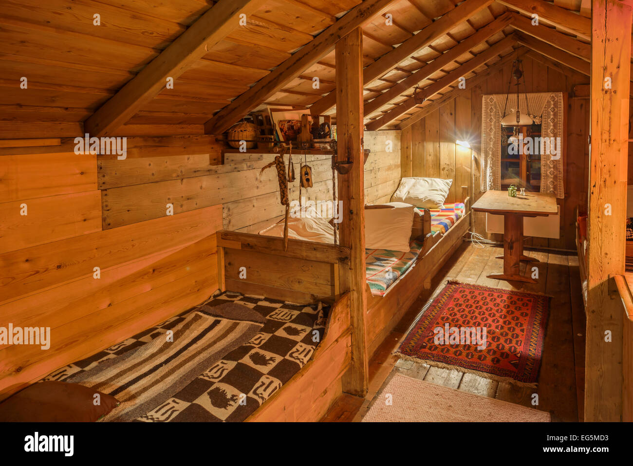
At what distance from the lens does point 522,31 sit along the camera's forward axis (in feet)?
16.1

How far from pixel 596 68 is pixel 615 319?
121cm

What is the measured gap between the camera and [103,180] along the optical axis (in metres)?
2.33

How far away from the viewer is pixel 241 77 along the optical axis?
2.63 m

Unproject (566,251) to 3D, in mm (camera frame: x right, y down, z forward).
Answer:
(3377, 257, 6086)

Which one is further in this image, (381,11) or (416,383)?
(416,383)

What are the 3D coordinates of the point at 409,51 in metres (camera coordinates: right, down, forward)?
(0.72, -1.40, 3.49)

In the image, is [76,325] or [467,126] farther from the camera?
[467,126]

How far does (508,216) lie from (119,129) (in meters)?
4.08

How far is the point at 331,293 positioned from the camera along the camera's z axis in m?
2.77

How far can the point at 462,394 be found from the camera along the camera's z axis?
2855mm

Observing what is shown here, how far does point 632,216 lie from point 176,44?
4501 millimetres

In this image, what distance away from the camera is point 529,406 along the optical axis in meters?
2.71

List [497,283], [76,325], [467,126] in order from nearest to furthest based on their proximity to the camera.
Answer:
[76,325], [497,283], [467,126]

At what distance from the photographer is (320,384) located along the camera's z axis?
2.46m

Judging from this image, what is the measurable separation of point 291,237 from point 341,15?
155 centimetres

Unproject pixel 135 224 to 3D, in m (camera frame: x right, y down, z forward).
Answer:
(-1.01, -0.05, 2.52)

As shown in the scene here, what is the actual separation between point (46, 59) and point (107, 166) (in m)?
0.73

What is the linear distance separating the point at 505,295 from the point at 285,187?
2877 mm

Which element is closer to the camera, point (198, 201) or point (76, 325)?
point (76, 325)

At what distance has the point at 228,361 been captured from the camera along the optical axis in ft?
7.26

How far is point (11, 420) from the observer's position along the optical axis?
1.70 meters

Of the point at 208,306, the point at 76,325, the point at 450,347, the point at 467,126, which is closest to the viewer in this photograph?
the point at 76,325
